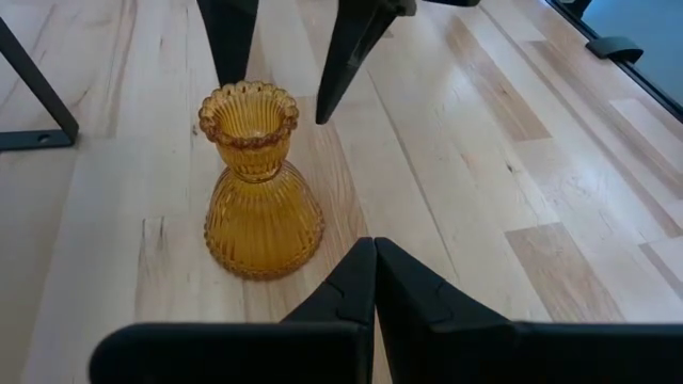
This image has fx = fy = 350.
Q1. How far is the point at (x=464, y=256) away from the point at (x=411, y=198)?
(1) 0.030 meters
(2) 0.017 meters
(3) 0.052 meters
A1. 3

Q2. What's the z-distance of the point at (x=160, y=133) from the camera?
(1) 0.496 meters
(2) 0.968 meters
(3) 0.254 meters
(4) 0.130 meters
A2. 3

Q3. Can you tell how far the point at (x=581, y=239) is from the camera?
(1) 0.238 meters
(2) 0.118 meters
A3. 1

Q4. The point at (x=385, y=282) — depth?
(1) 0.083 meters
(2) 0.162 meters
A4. 1

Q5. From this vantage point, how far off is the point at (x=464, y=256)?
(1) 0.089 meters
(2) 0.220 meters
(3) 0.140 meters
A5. 2

